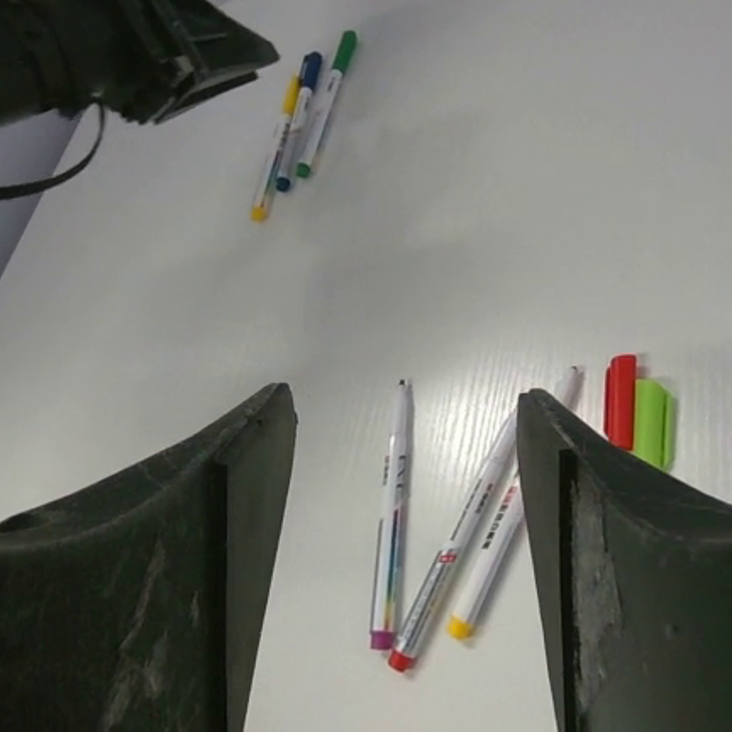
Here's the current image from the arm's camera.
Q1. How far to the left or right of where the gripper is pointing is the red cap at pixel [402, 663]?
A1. left by 0.01 metres

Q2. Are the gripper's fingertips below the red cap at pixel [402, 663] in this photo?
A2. no

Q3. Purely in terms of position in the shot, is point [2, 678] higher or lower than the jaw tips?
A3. lower

